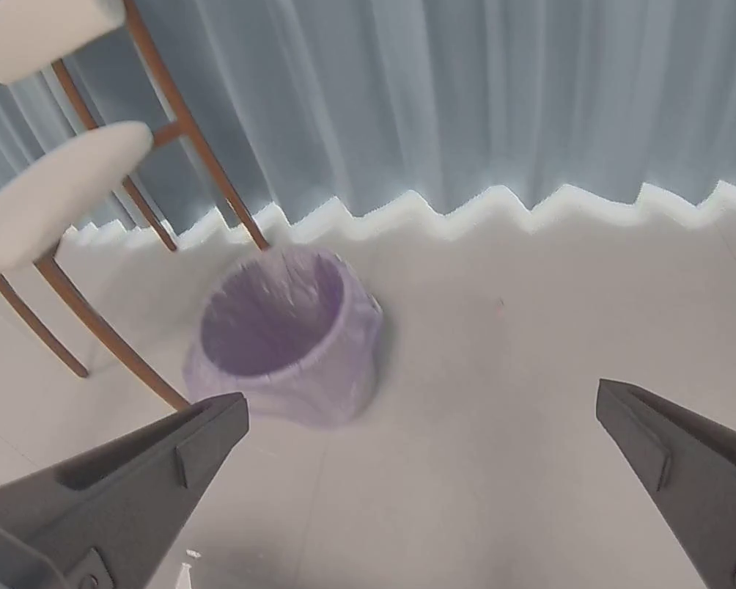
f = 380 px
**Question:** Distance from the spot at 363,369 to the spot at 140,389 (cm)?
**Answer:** I get 56.2 centimetres.

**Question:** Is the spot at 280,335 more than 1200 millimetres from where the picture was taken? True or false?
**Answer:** False.

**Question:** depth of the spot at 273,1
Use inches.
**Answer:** Estimated at 22.9 inches.

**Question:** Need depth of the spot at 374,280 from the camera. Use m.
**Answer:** It's roughly 0.821 metres from the lens.

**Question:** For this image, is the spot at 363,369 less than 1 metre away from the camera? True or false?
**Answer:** True.

